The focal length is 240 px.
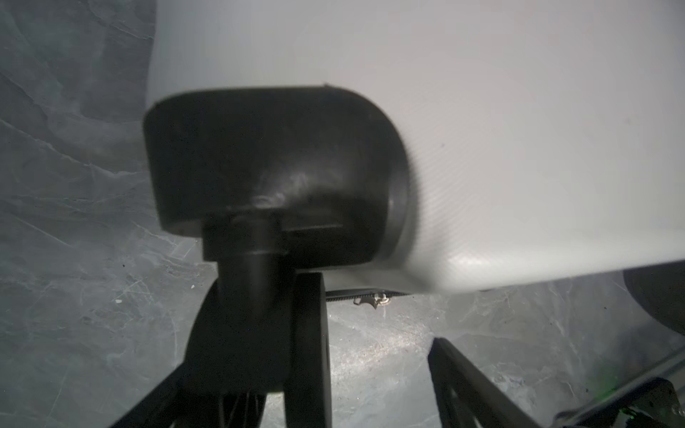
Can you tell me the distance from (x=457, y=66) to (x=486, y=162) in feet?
0.093

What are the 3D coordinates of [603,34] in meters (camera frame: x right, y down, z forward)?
(0.093, -0.058, 0.081)

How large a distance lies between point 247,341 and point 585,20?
0.143 metres

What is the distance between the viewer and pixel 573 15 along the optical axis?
81mm

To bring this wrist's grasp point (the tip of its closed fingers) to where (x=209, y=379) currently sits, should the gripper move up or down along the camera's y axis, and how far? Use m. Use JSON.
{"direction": "up", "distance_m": 0.017}

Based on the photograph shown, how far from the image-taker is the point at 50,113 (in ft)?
0.828

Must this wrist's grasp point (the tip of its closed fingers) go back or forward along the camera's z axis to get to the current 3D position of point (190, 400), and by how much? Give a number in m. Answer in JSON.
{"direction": "back", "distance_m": 0.032}

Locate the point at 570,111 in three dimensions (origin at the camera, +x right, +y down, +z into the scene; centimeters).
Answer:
(7.7, -3.2, 7.6)

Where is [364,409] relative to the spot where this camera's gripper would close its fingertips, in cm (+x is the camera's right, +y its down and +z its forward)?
(4.0, 15.4, 17.7)

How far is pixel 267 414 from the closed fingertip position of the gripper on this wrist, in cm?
22.6

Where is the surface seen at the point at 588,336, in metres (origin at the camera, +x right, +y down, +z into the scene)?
(0.361, 0.156, 0.332)

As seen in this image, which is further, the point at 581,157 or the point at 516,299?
the point at 516,299

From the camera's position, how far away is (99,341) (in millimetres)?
237

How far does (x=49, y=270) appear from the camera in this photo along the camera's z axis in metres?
0.236

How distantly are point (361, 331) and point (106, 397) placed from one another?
263 mm

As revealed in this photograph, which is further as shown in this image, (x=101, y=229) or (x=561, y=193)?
(x=101, y=229)

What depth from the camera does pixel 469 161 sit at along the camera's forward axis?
0.223 ft

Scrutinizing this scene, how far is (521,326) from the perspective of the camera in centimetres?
31.7

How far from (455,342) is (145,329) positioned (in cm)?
35.4

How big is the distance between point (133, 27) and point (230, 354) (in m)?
0.382

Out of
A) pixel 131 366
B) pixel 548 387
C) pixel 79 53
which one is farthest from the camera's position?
pixel 548 387

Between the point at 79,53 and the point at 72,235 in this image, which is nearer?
the point at 72,235

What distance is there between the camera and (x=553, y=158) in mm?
73

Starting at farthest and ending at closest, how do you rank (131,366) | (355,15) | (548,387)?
1. (548,387)
2. (131,366)
3. (355,15)

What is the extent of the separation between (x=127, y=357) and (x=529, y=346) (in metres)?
0.476

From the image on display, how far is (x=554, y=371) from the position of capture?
0.317 metres

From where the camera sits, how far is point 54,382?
22.7 cm
